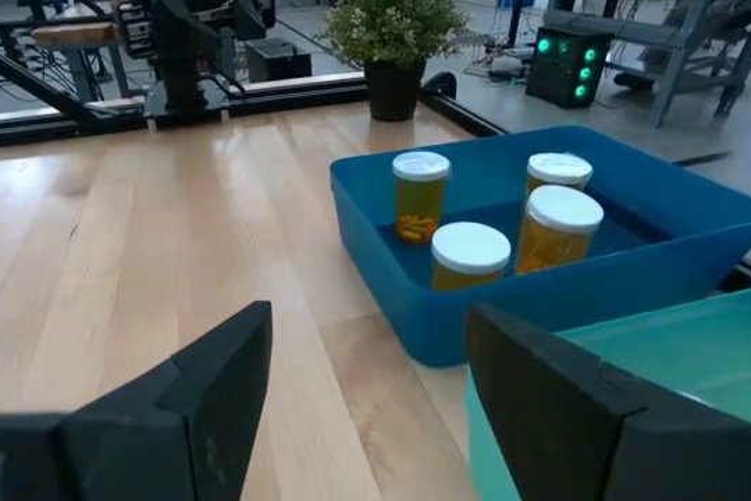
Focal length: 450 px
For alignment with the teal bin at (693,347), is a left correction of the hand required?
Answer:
Nope.
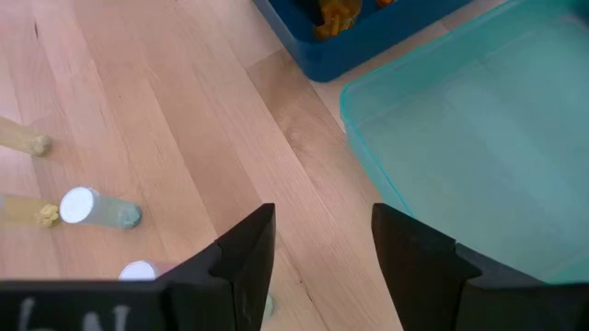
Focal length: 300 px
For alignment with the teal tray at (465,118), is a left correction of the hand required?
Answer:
Nope.
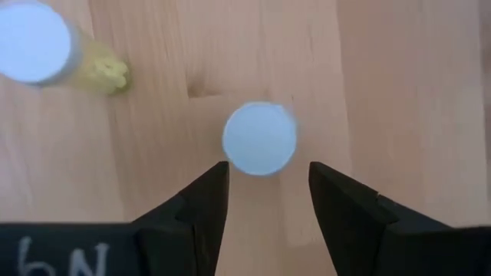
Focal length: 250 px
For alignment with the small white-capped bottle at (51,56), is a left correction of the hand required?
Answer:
Yep.
